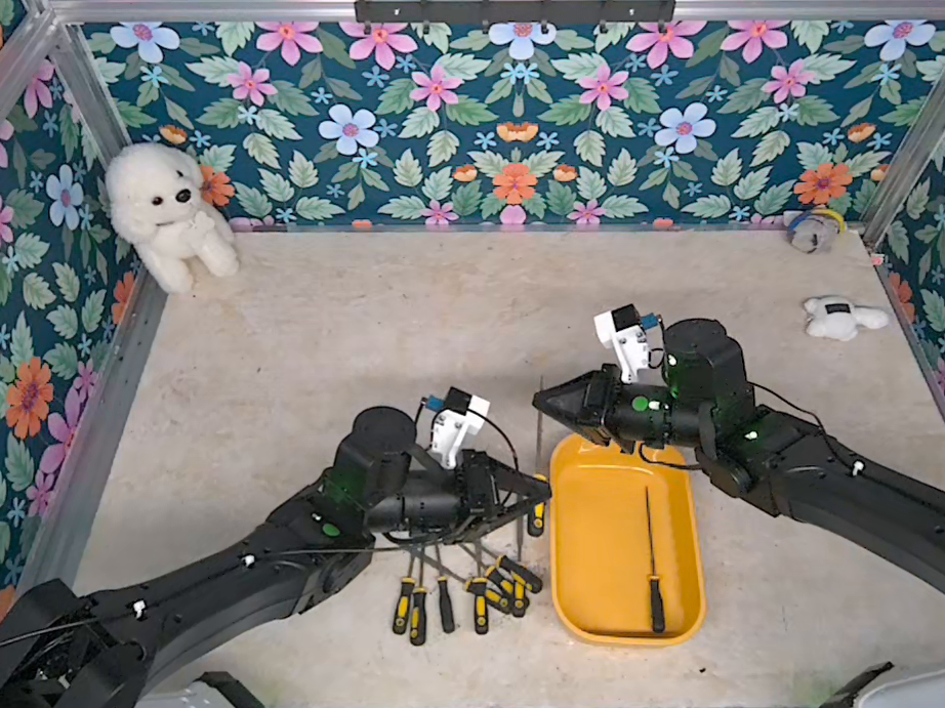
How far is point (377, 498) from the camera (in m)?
0.654
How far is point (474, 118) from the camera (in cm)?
111.1
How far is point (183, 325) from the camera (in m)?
1.118
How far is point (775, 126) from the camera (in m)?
1.120
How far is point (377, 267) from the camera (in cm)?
118.7
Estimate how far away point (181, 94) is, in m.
1.069
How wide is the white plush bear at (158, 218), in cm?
12.6
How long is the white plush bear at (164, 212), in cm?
22.7
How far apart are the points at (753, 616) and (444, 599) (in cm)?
35.1
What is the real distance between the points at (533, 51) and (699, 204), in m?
0.402
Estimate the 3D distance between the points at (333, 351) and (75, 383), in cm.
36.4
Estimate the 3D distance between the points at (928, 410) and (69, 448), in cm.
118.3
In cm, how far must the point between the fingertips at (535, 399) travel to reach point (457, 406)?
9.5
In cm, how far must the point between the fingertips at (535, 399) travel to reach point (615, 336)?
11.0
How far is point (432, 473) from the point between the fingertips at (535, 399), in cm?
19.0
